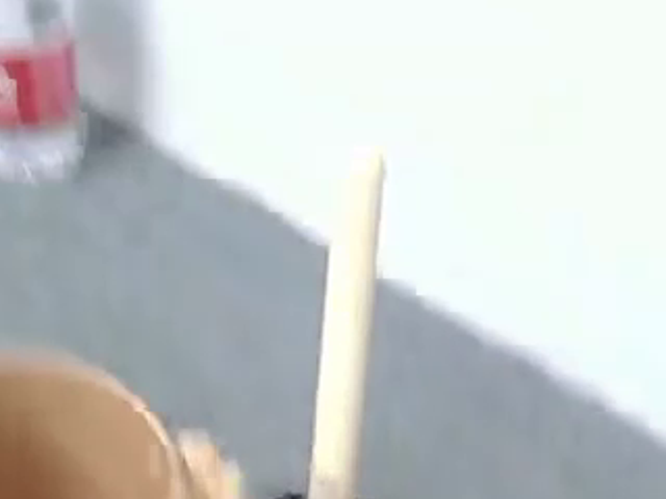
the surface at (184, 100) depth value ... 56.4 centimetres
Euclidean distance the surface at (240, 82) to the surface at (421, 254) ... 13.7 centimetres
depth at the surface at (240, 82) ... 53.0 centimetres
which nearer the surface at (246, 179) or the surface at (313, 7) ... The surface at (313, 7)
